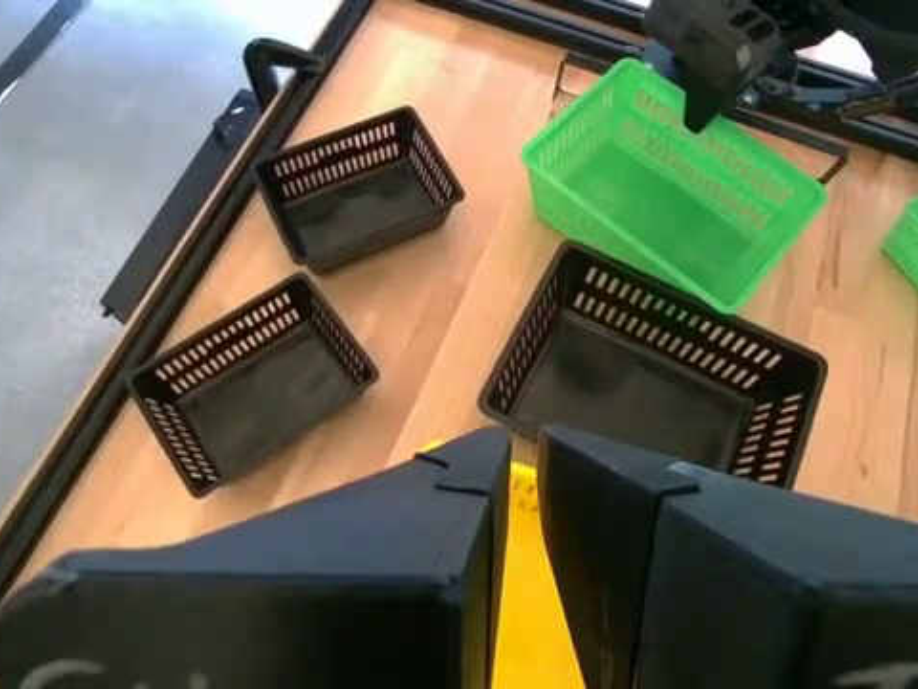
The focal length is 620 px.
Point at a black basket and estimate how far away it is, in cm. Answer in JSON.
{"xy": [628, 364], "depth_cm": 38.1}
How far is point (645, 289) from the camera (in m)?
0.352
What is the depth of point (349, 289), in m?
0.559
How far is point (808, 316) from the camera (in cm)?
57.1
